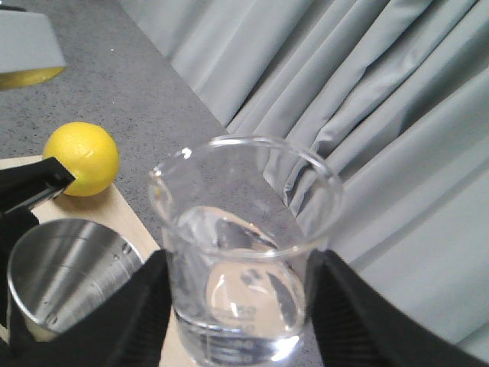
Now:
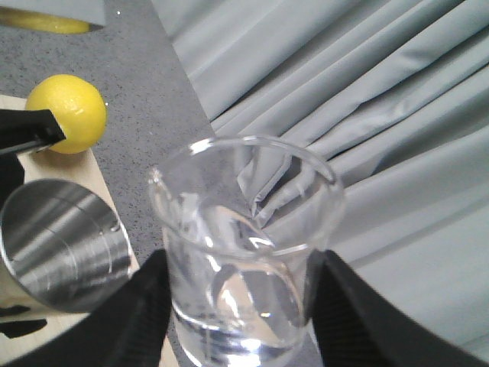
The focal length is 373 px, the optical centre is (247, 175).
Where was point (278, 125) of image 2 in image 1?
[291, 112]
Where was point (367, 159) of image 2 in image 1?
[389, 120]
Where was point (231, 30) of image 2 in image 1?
[221, 33]
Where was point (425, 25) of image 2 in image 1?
out of view
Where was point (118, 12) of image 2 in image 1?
[112, 49]
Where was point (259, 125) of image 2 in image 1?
[272, 116]
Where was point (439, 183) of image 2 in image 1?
[472, 124]
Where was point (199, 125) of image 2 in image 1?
[216, 134]
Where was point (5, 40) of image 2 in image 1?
[13, 106]
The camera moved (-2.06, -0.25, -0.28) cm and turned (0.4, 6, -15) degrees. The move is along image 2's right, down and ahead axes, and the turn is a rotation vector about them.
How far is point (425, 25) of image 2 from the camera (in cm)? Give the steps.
In image 1: out of view, so can't triangulate
Estimated depth: about 55.9 cm
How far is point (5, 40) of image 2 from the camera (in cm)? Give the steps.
In image 1: (13, 106)
Lens distortion: small
With the camera's turn undone = (13, 106) rotated by (-0.4, -6, 15) degrees = (-16, 36)
Parallax in x = -16 - 5 = -21 px
Pixels from centre = -16 - 247 = -263 px
Depth = (focal length * move right - pixels from centre * move ahead) / parallax = (373 * (-2.06) - (-263) * (-0.28)) / (-21) = (-768.38 - 73.64) / (-21) = -842.02 / (-21) = 40.1 cm
